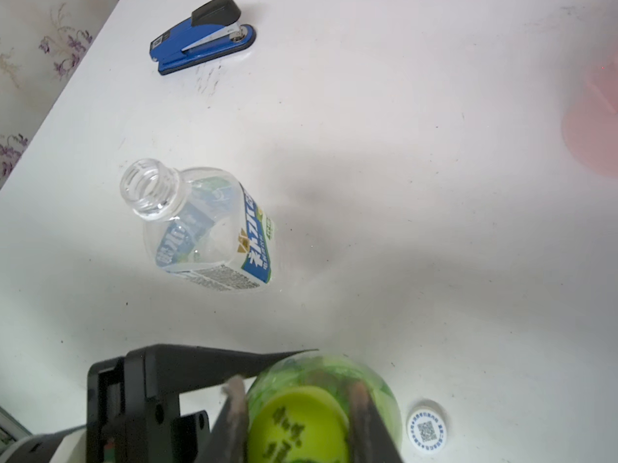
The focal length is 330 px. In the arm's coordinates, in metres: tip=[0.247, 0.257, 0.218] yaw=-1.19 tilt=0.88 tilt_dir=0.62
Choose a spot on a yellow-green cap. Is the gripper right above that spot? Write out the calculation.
Yellow-green cap: pixel (298, 449)
Going straight down, the gripper lands at: (298, 404)
Gap right in the image: about 0.003 m
Gap up in the image: about -0.008 m
Image right, in the arm's axes = (cos(yaw), sin(yaw)) = (cos(-1.19), sin(-1.19)) = (0.372, -0.928)
Image up, in the arm's axes = (-sin(yaw), cos(yaw)) = (0.928, 0.372)
Move = gap right * image right + gap up * image up = 0.003 * (0.372, -0.928) + (-0.008) * (0.928, 0.372) = (-0.006, -0.006) m
Target = tip + move = (0.247, 0.257) + (-0.006, -0.006) = (0.241, 0.251) m
Length of the move = sqrt((-0.006)^2 + (-0.006)^2) = 0.008 m
Lined up (within 0.02 m)? 0.008 < 0.02, so yes
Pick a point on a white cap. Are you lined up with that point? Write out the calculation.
White cap: pixel (426, 431)
Going straight down, the gripper lands at: (298, 404)
Gap right in the image: about 0.046 m
Gap up in the image: about -0.038 m
Image right, in the arm's axes = (cos(yaw), sin(yaw)) = (cos(-1.19), sin(-1.19)) = (0.372, -0.928)
Image up, in the arm's axes = (-sin(yaw), cos(yaw)) = (0.928, 0.372)
Move = gap right * image right + gap up * image up = 0.046 * (0.372, -0.928) + (-0.038) * (0.928, 0.372) = (-0.018, -0.057) m
Target = tip + move = (0.247, 0.257) + (-0.018, -0.057) = (0.229, 0.200) m
Length of the move = sqrt((-0.018)^2 + (-0.057)^2) = 0.060 m
Lined up (within 0.02 m)? 0.060 >= 0.02, so no
